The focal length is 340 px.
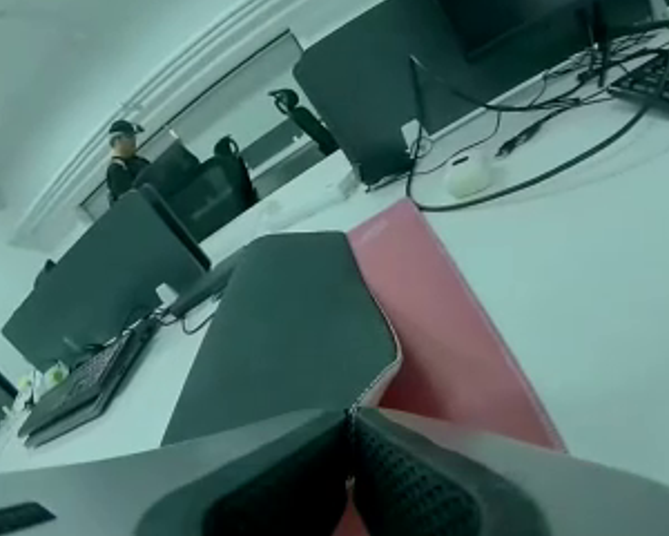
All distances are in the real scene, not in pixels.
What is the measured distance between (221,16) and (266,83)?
0.95 metres

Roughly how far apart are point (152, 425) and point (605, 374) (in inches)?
17.55

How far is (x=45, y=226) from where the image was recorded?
12.726 ft

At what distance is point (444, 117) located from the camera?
52.9 cm

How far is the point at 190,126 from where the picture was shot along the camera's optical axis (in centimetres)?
348.3

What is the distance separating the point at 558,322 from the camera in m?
0.17

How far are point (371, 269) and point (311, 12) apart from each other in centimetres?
352.1

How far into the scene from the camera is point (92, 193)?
3.82 m

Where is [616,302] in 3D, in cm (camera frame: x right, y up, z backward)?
(15.9, -2.3, -15.5)

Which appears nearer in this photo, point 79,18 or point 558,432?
point 558,432

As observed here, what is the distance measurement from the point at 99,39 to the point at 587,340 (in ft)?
13.98

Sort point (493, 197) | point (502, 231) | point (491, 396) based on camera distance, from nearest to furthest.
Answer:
point (491, 396)
point (502, 231)
point (493, 197)

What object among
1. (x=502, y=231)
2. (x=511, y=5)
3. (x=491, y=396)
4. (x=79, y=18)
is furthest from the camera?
(x=79, y=18)

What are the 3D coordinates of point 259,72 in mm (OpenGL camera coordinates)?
(-819, 2056, -3200)

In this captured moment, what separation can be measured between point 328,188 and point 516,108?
34.8cm

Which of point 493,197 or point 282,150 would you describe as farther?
point 282,150

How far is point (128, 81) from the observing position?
2.87m

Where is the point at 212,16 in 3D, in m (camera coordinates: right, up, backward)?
(-1.184, 2.329, -2.595)

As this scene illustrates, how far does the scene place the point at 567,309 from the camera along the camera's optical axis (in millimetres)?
174

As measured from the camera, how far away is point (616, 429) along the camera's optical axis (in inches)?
4.48

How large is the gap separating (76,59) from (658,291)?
446.1 cm

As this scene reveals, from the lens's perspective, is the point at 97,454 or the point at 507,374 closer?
the point at 507,374

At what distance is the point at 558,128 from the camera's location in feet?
1.10
